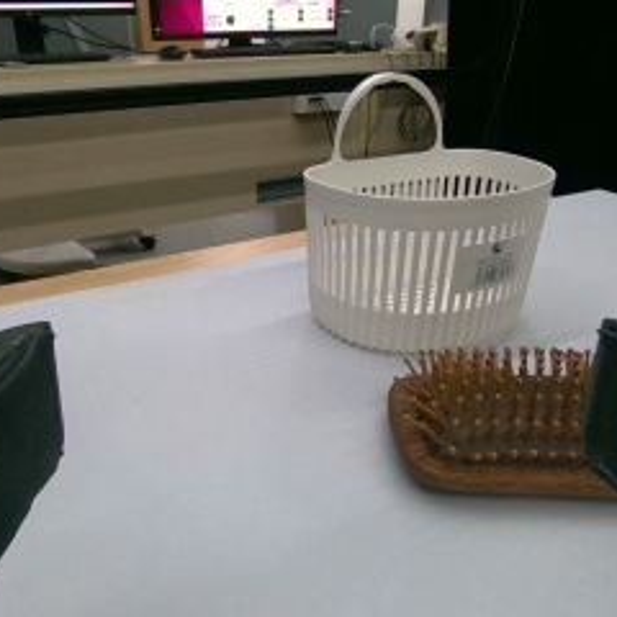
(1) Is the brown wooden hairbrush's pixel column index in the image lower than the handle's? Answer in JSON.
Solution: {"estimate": "no"}
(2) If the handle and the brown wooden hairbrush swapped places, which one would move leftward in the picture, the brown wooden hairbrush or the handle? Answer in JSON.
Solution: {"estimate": "the brown wooden hairbrush"}
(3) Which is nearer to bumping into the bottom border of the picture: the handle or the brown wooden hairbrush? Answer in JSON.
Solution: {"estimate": "the brown wooden hairbrush"}
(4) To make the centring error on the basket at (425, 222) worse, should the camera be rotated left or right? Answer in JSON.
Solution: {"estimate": "left"}
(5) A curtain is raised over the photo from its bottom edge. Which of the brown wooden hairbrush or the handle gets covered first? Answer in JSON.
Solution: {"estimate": "the brown wooden hairbrush"}
